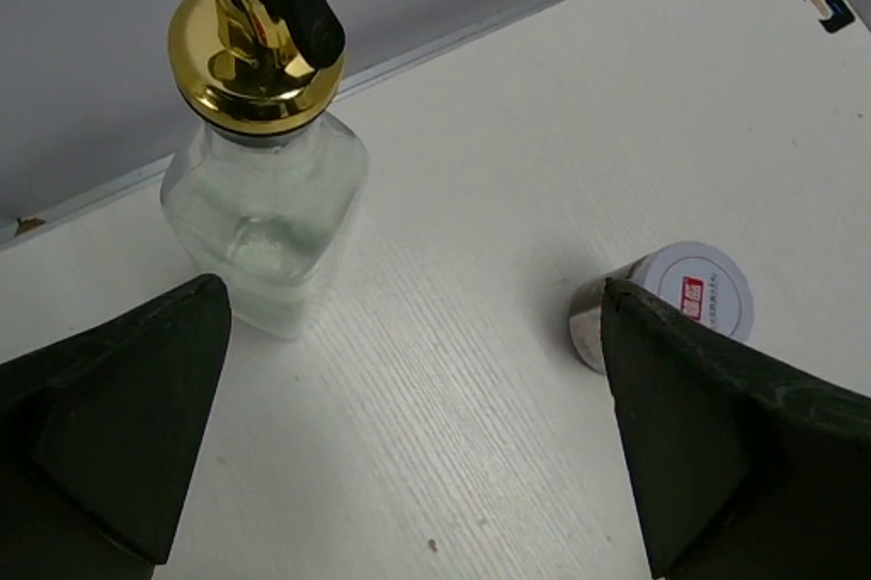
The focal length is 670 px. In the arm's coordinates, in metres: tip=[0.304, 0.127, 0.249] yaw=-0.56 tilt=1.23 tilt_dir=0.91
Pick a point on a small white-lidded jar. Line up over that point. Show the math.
Small white-lidded jar: pixel (691, 295)
Spot straight below the gripper: (318, 383)
Error right in the image ≈ 0.167 m
Error up in the image ≈ 0.037 m
Image right, in the arm's axes = (cos(yaw), sin(yaw)) = (cos(-0.56), sin(-0.56)) = (0.847, -0.531)
Image up, in the arm's axes = (-sin(yaw), cos(yaw)) = (0.531, 0.847)
Move = error right × image right + error up × image up = 0.167 × (0.847, -0.531) + 0.037 × (0.531, 0.847) = (0.161, -0.057) m
New position = tip + move = (0.304, 0.127) + (0.161, -0.057) = (0.465, 0.070) m
Length of the move = √(0.161² + (-0.057)²) = 0.171 m
Already lined up (within 0.02 m)? 0.171 ≥ 0.02, so no
